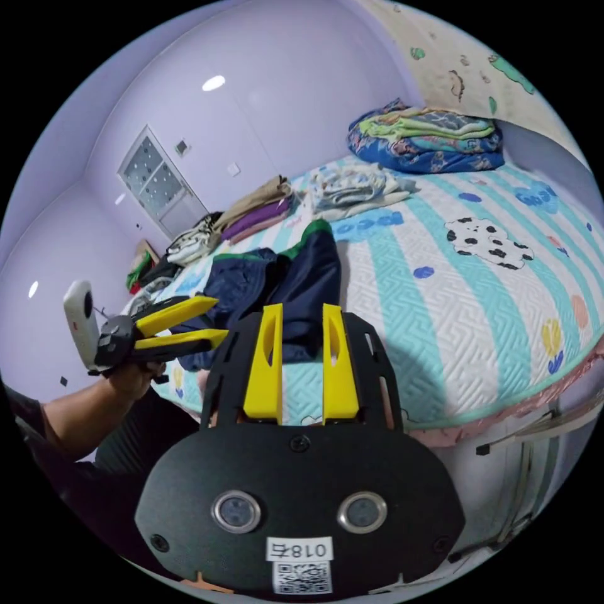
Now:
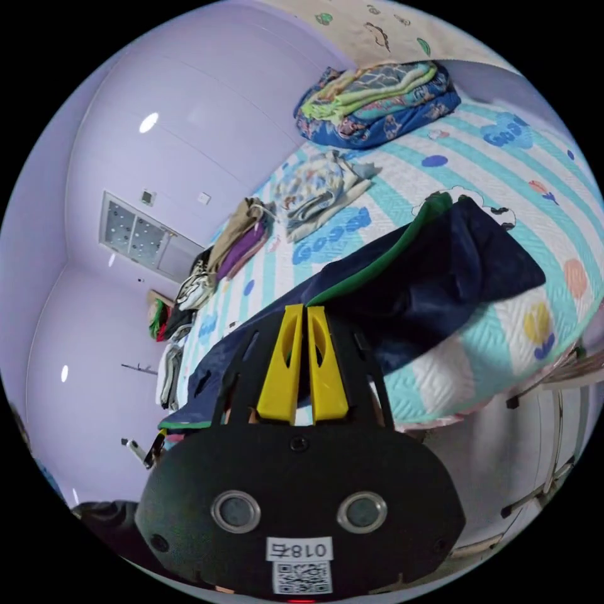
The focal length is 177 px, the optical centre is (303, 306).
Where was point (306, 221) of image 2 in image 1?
[337, 207]
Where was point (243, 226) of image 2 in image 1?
[268, 196]
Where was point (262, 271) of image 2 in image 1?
[273, 242]
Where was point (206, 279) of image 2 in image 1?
[206, 237]
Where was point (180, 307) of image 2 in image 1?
[168, 258]
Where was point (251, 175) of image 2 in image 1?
[287, 165]
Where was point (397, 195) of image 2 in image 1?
[432, 210]
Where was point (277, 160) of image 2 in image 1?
[316, 161]
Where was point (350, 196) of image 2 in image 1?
[387, 200]
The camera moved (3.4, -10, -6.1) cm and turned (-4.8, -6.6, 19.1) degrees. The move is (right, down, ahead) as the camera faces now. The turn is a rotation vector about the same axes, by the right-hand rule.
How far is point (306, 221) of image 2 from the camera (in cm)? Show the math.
In image 1: (337, 207)
Lens distortion: too large to triangulate
Depth by eye ≈ 49.5 cm
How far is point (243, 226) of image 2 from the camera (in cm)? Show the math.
In image 1: (268, 196)
Lens distortion: too large to triangulate
Depth by eye ≈ 67.2 cm
